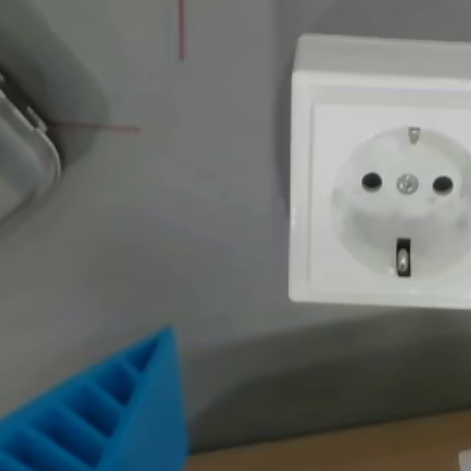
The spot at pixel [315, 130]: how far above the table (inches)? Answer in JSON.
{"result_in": 1.9}

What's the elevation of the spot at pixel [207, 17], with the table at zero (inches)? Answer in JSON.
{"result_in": 0.0}

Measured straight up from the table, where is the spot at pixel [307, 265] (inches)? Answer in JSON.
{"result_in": 1.9}

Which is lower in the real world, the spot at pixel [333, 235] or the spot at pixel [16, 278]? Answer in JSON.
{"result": "spot at pixel [16, 278]"}

